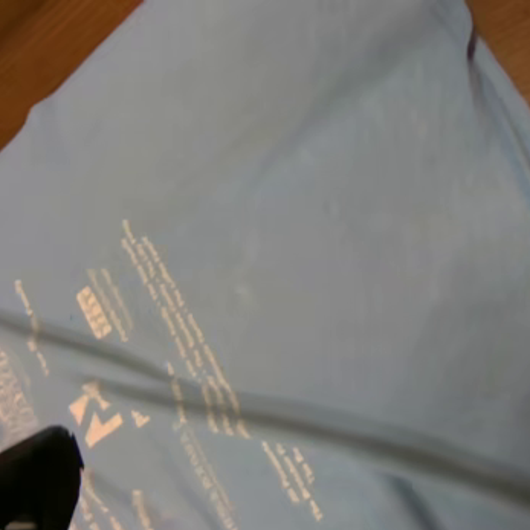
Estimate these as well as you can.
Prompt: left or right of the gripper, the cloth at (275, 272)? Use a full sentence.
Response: Relative to the gripper, the cloth at (275, 272) is on the left.

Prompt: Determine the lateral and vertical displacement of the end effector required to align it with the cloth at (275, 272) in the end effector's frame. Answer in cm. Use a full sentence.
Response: The in-plane displacement from the gripper axis to the cloth at (275, 272) amounts to 2.3 cm left and 6.0 cm down.

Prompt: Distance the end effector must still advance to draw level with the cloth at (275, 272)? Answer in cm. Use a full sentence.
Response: The remaining forward travel before the fingers are even with the cloth at (275, 272) is 21.6 cm.

